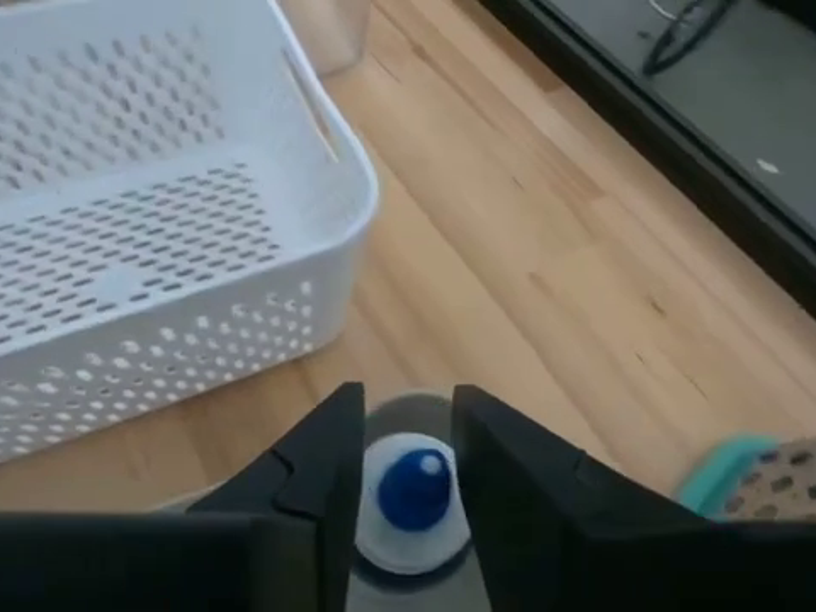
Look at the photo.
How much does the wrist need to advance for the fingertips to be even with the white basket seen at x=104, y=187?
17.9 centimetres

In the wrist camera's image, what's the vertical gap between the white basket and the gripper's pointing direction?
1.6 centimetres up

is the white basket on the gripper's right side
Nope

